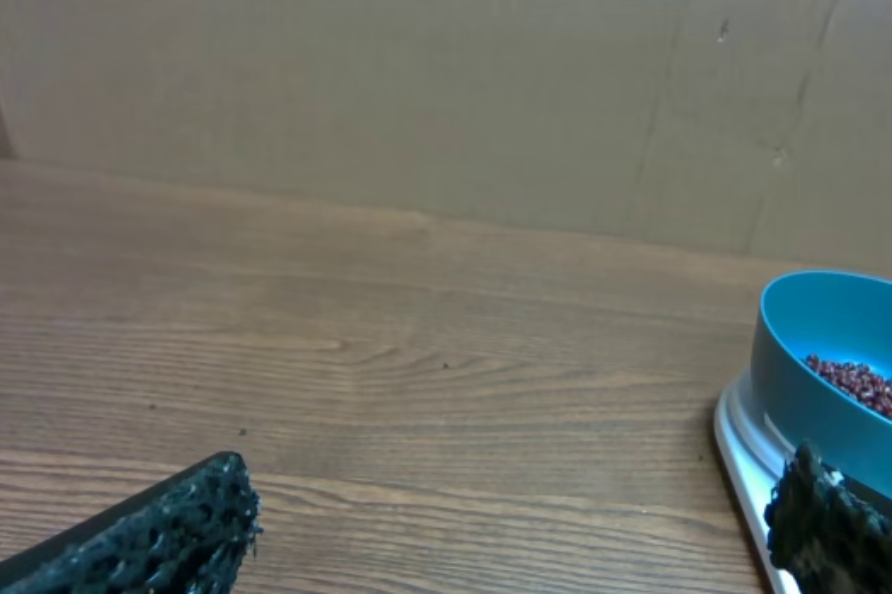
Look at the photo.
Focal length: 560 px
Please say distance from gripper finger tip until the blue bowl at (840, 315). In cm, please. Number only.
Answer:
34.4
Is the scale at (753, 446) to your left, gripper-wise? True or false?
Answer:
False.
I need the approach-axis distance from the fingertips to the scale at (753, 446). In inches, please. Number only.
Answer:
6.8
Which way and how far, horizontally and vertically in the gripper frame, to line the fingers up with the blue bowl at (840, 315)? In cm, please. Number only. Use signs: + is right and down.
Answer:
21.0, 10.5
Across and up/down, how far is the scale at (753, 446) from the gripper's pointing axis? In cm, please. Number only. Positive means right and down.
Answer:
13.1, 14.8
